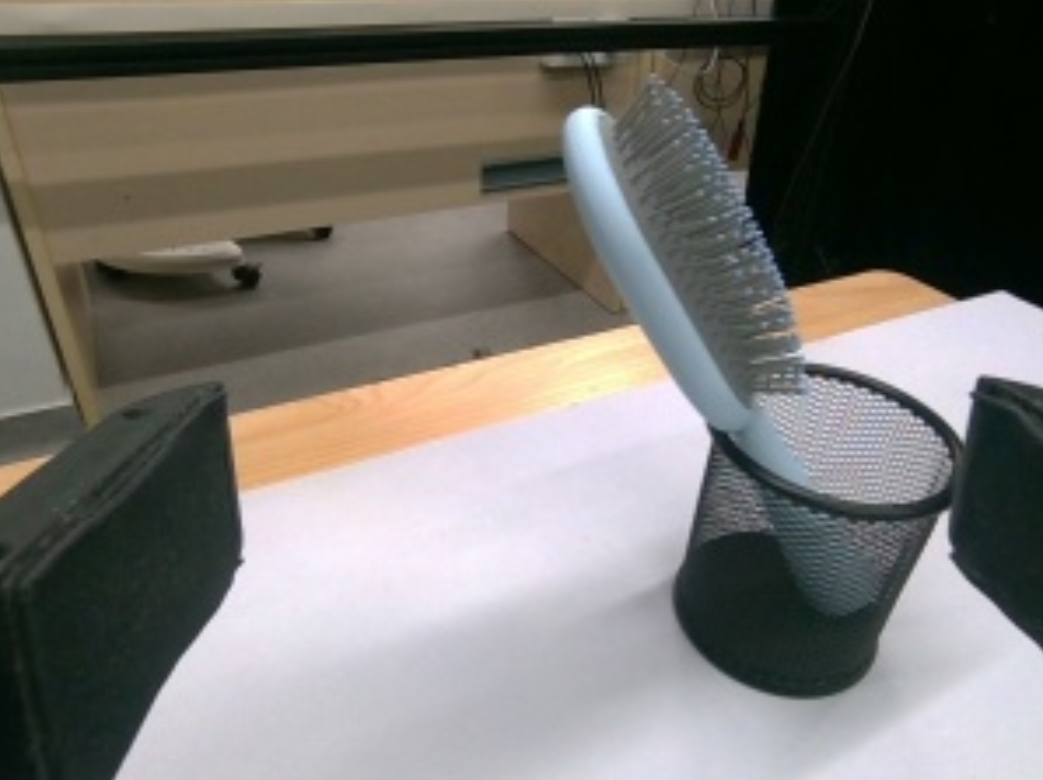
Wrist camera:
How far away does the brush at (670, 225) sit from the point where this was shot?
21.3 cm
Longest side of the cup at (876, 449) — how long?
12.7 cm
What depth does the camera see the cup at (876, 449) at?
29.7 cm
